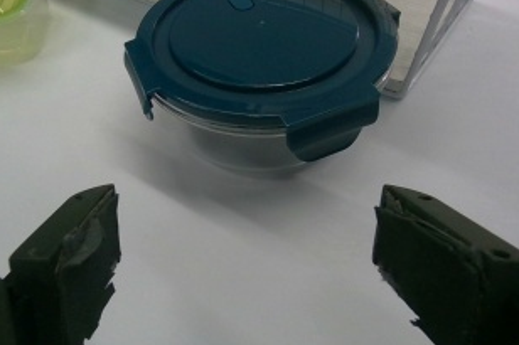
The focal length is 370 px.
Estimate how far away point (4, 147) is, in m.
0.267
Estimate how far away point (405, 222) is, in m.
0.084
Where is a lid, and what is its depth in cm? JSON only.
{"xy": [267, 56], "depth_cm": 19.4}
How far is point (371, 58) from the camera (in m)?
0.186
